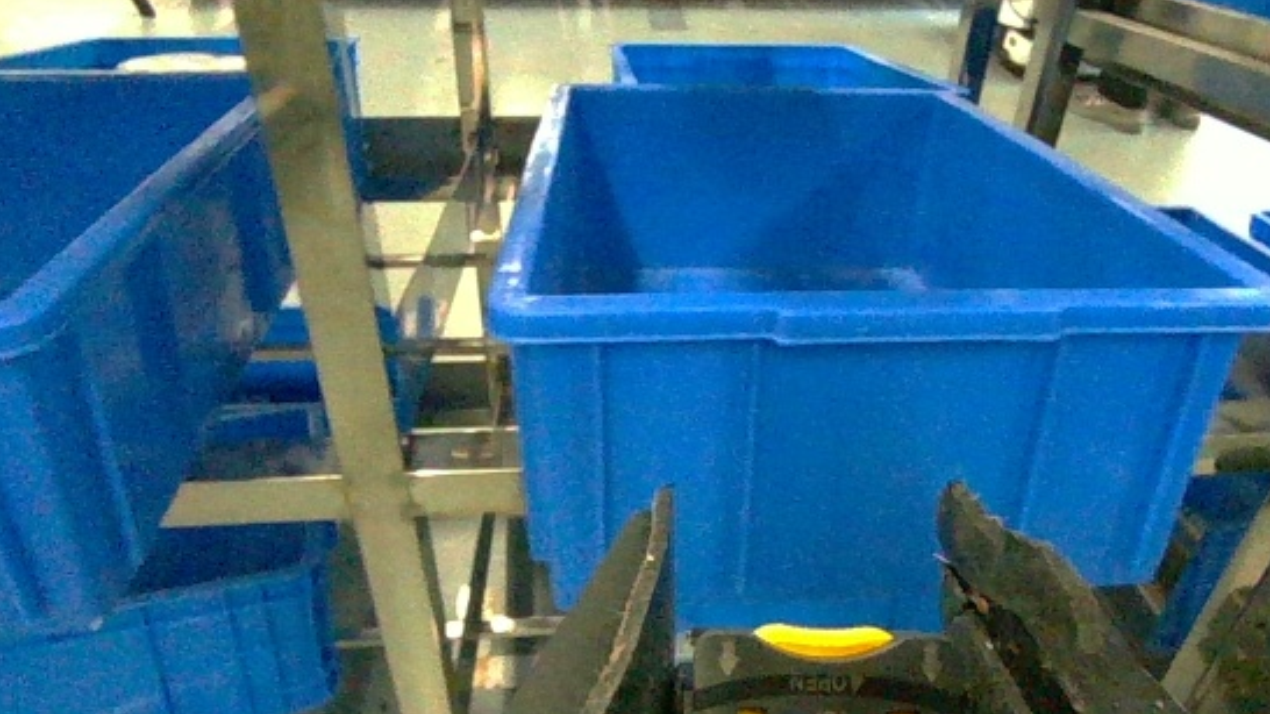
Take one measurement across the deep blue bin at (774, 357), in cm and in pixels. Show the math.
Actual size ≈ 32.4 cm
Edges: (512, 353), (1226, 365)
Apparent size = √((1226 - 512)² + (365 - 353)²) = 714 px
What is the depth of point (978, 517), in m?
0.087
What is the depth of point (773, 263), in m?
0.885
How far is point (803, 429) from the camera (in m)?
0.416
